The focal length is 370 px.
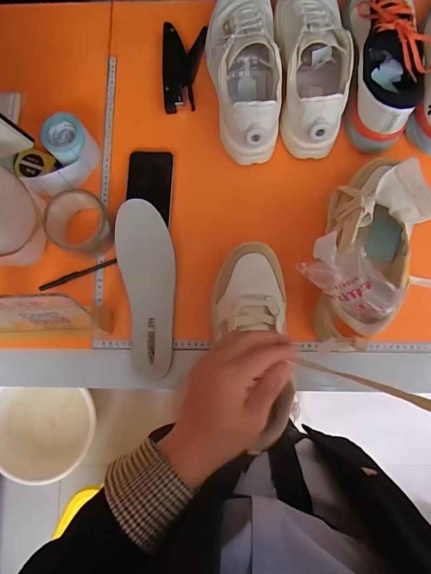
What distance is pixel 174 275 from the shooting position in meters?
0.557

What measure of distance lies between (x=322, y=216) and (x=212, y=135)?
0.719 feet

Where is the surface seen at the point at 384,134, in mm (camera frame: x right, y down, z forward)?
(245, -220, 536)

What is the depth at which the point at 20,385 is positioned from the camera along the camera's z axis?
1107 millimetres

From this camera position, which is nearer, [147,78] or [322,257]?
[322,257]

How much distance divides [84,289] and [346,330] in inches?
15.14

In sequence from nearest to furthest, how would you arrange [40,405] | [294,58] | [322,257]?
[322,257], [294,58], [40,405]

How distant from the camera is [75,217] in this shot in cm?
58.8

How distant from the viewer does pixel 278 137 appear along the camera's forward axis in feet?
1.932

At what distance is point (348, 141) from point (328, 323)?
0.298m

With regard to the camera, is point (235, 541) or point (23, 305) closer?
point (235, 541)

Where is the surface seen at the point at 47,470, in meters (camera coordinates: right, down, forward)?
(-0.551, 0.602, 1.214)

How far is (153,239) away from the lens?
0.551m

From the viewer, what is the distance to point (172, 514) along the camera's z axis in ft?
0.937

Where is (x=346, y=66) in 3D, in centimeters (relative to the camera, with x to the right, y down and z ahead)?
(18.0, -30.3, 50.9)

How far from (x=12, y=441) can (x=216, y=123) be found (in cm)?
113.8

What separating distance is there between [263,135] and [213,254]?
0.188 meters

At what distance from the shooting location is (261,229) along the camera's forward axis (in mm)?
589

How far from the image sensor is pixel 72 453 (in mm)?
1259

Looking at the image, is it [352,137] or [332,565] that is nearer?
[332,565]

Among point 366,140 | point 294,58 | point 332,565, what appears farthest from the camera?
point 366,140

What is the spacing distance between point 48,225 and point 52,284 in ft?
0.304

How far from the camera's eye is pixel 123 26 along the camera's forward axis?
632mm
